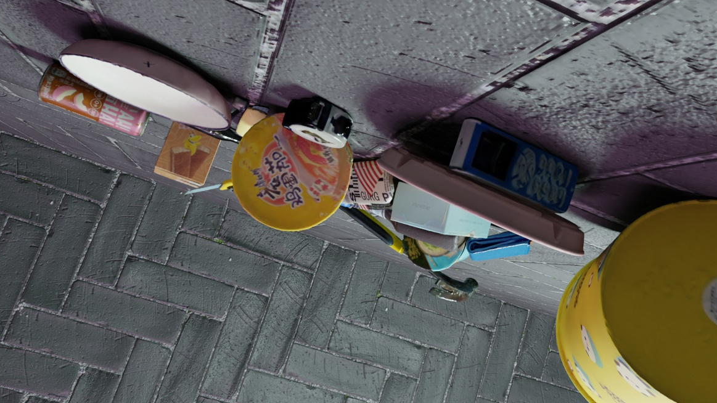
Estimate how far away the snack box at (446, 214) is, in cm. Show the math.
Edge pixels: (393, 199), (489, 231)
Physical size ≈ 13.3 cm
Size in the image = √((489 - 393)² + (231 - 199)²) = 101 px
Focal length ≈ 570 px
Depth = focal length × physical size / size in the image = 570 × 13.3 / 101 = 75.1 cm
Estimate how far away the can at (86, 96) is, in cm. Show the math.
Edge pixels: (41, 78), (147, 120)
Physical size ≈ 16.7 cm
Size in the image = √((147 - 41)² + (120 - 78)²) = 114 px
Depth = focal length × physical size / size in the image = 570 × 16.7 / 114 = 83.5 cm
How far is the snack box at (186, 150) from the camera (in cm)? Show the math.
Edge pixels: (197, 130), (177, 181)
Physical size ≈ 8.7 cm
Size in the image = √((197 - 177)² + (181 - 130)²) = 55 px
Depth = focal length × physical size / size in the image = 570 × 8.7 / 55 = 90.2 cm
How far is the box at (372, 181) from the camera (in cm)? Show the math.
Edge pixels: (341, 205), (396, 181)
Physical size ≈ 8.6 cm
Size in the image = √((396 - 341)² + (205 - 181)²) = 60 px
Depth = focal length × physical size / size in the image = 570 × 8.6 / 60 = 81.7 cm
